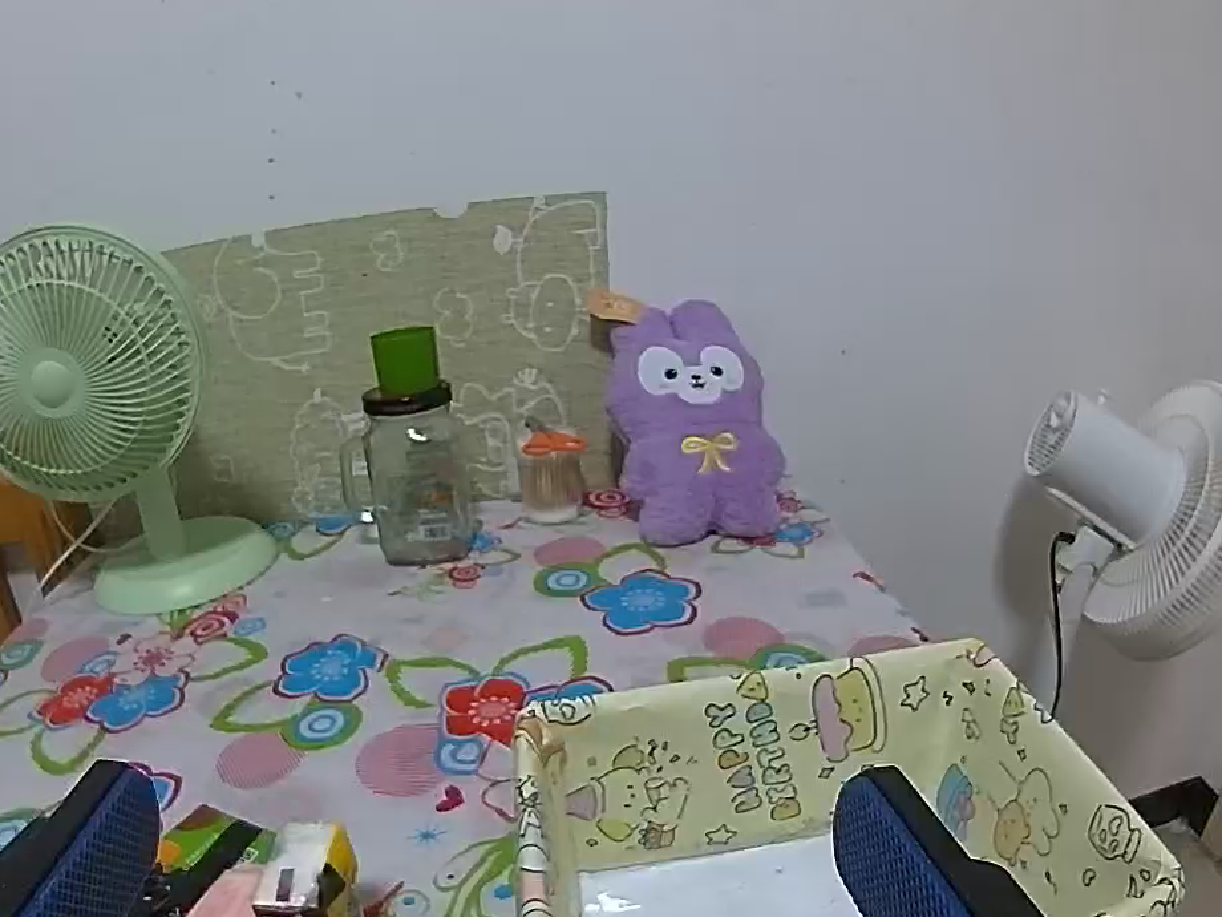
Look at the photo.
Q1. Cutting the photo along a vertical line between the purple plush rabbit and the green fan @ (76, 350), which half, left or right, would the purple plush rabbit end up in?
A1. right

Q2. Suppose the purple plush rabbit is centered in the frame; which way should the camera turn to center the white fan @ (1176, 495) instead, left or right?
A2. right

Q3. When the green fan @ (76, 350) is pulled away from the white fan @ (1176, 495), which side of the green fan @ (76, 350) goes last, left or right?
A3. right

